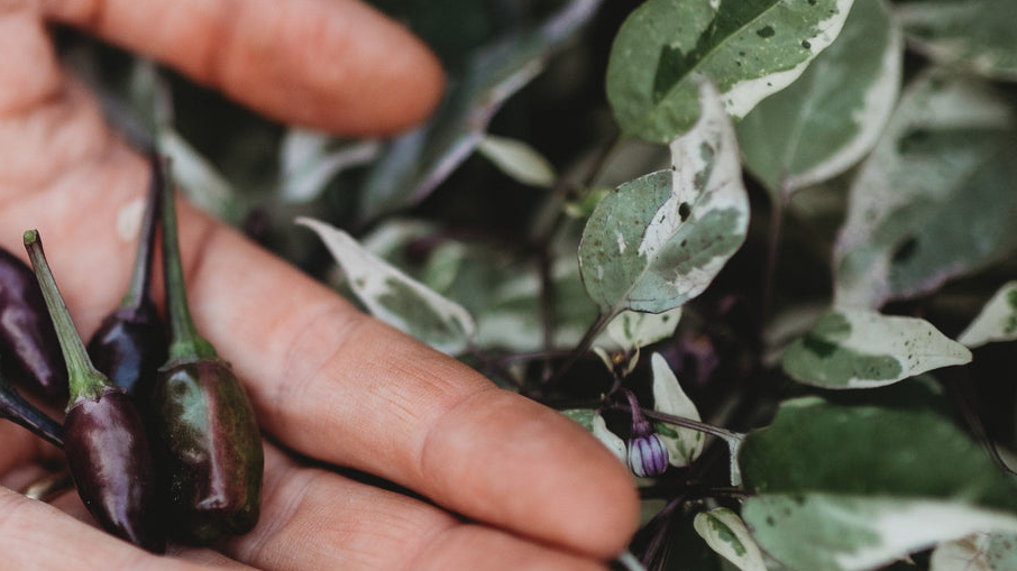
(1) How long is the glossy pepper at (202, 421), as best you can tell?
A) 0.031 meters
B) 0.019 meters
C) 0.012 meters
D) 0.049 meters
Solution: D
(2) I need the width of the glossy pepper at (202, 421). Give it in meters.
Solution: 0.013 meters
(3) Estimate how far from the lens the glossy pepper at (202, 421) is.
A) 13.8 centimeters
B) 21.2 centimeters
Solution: B
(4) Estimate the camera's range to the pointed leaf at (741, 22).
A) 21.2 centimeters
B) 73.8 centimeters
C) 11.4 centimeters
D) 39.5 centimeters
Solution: A
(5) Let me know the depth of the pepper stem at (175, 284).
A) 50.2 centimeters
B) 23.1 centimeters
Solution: B
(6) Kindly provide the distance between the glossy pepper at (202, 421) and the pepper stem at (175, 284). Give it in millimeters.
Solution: 27 millimeters
